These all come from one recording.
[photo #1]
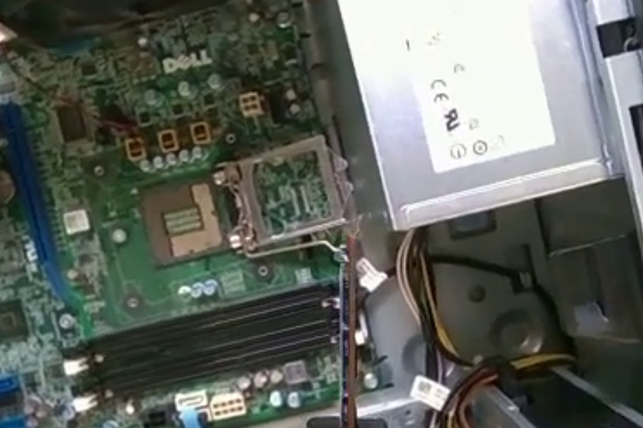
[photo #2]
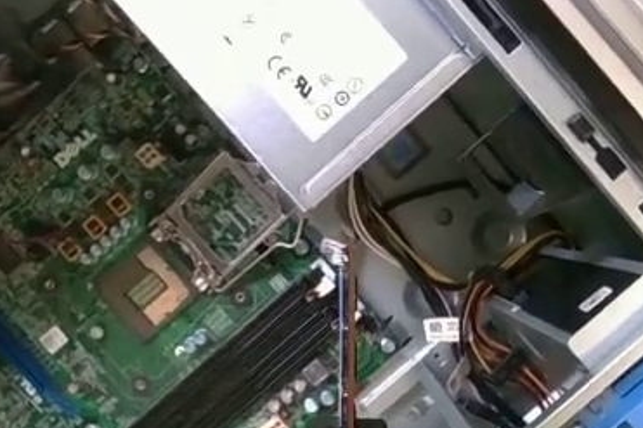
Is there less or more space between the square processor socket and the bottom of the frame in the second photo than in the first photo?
less
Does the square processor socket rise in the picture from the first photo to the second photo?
no
